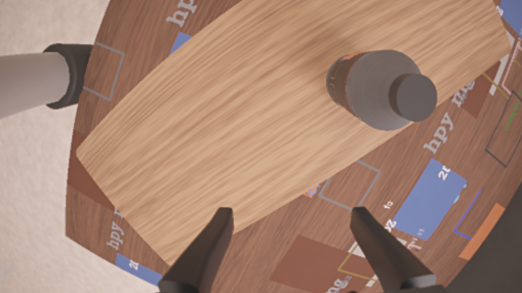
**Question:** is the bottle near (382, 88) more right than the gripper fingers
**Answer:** yes

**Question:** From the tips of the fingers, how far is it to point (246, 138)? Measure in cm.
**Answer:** roughly 16.6 centimetres

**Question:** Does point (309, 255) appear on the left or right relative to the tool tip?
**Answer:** right

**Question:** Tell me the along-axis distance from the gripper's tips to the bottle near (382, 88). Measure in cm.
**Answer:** roughly 3.0 centimetres

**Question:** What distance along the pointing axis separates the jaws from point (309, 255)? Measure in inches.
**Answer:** roughly 6.5 inches

